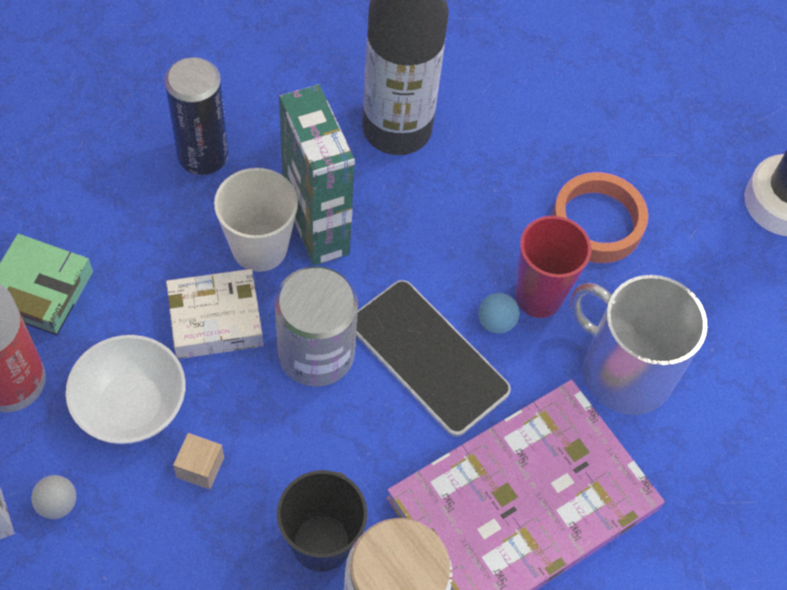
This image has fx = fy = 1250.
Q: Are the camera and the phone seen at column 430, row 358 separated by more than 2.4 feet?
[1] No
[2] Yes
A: [2]
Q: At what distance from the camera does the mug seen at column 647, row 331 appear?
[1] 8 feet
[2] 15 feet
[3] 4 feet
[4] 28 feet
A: [3]
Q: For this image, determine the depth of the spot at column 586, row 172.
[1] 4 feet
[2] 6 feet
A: [1]
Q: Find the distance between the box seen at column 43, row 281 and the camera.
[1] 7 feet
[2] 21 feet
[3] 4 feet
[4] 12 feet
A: [3]
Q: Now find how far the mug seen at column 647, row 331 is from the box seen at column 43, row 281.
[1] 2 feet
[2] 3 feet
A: [1]
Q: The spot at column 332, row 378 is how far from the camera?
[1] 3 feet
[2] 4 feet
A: [2]
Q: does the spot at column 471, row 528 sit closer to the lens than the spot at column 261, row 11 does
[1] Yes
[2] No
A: [1]
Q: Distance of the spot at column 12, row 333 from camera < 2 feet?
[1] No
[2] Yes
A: [1]
